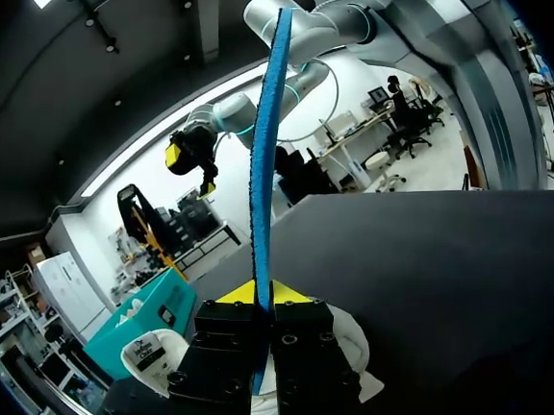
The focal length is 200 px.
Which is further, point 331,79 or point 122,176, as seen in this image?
point 331,79

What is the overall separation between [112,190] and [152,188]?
2.851 ft

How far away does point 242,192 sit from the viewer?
10.156 feet

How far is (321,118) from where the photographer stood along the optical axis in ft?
11.123

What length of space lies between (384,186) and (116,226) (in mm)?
4165

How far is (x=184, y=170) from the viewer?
1.396ft

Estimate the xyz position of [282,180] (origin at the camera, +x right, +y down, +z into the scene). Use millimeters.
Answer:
(52, -266, 1968)

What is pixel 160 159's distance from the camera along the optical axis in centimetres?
281.4

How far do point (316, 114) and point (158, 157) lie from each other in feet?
9.315

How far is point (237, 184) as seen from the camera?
3.083 m

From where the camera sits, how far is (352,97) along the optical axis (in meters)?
3.515

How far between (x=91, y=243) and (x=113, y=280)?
83.9 centimetres

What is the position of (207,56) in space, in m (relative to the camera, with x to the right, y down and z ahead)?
(-1.016, -2.289, 2.307)

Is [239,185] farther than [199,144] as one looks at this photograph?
Yes

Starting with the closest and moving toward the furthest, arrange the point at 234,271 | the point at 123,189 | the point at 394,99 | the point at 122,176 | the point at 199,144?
the point at 199,144, the point at 234,271, the point at 123,189, the point at 394,99, the point at 122,176

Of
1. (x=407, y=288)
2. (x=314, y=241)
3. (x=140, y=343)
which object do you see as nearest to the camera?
(x=140, y=343)

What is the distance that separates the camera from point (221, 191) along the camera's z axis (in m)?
3.028

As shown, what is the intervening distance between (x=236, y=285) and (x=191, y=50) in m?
3.423

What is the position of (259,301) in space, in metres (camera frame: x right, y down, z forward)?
(-0.008, 0.046, 0.093)

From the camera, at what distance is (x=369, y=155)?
351.6 cm

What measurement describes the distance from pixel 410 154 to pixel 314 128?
67.01 inches

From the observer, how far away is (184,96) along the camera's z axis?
8.323 feet

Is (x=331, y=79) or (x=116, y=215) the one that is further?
(x=331, y=79)
